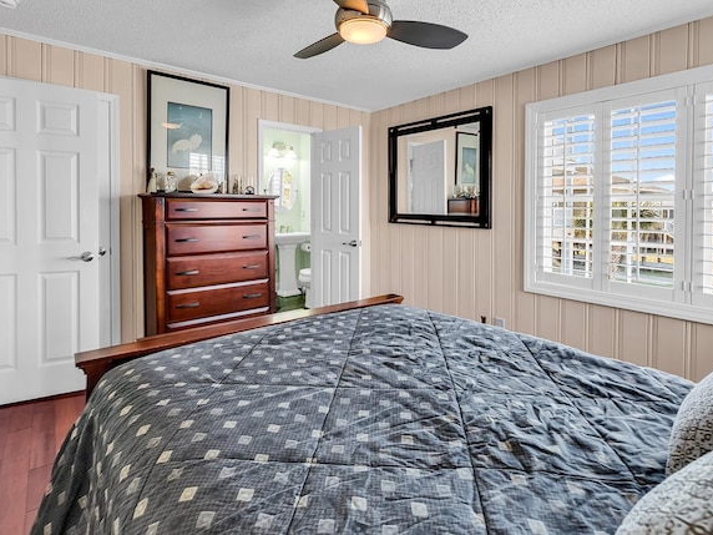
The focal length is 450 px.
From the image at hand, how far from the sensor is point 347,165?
4.46m

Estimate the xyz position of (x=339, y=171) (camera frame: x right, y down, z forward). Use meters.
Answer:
(-0.17, -0.96, 4.54)

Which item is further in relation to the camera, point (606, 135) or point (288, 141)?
point (288, 141)

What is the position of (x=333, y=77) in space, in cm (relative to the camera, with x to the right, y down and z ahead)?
(-21, -168, 403)

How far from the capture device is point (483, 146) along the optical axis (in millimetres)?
4060

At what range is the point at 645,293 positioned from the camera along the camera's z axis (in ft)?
10.1

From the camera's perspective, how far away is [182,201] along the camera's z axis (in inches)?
133

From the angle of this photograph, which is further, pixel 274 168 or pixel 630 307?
pixel 274 168

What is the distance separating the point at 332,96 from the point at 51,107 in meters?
2.53

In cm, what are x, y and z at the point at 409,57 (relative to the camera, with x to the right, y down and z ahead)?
(41, -162, 352)

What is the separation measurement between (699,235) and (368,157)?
3365mm

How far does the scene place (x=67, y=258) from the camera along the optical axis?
10.3ft

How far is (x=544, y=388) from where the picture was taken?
129 centimetres

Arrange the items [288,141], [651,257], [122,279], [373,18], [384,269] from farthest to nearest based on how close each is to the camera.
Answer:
[288,141] > [384,269] > [122,279] > [651,257] > [373,18]

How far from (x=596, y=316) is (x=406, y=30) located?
2.43 m

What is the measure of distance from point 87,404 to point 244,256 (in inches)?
90.3

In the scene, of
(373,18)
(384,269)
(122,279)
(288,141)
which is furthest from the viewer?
(288,141)

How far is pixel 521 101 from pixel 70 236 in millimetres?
3608

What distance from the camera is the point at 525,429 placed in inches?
40.7

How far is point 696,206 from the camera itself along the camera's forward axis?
2801 mm

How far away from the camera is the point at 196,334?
6.35 feet

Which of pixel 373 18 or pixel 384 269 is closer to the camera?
pixel 373 18

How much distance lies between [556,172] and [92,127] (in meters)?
3.44
